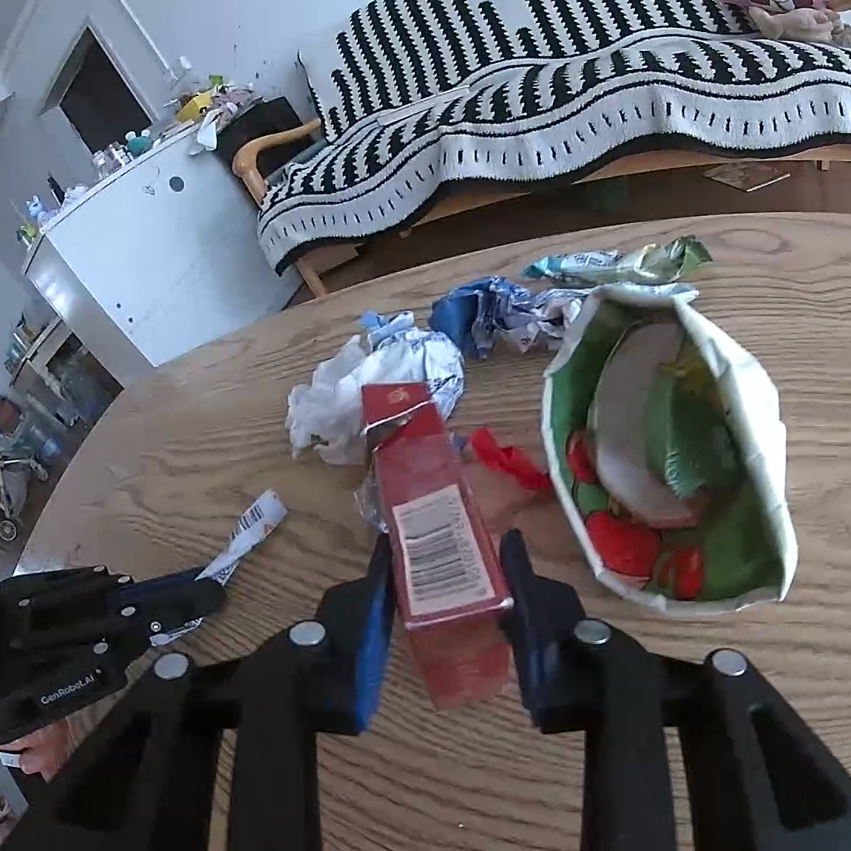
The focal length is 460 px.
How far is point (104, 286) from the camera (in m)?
1.040
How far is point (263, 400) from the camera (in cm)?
31.0
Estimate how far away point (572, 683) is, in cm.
6.9
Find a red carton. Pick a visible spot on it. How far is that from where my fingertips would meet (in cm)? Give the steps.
Where the fingertips would meet: pixel (454, 565), depth: about 12.9 cm
Red carton: pixel (453, 593), depth: about 9.4 cm
Forward = object depth - fingertip depth = 9.4 - 12.9 = -3.5 cm
Right of the fingertips: about 0.0 cm
Down from the fingertips: about -0.3 cm
Total distance = sqrt(forward^2 + right^2 + down^2) = sqrt((-3.5)^2 + 0.0^2 + (-0.3)^2) = 3.5 cm
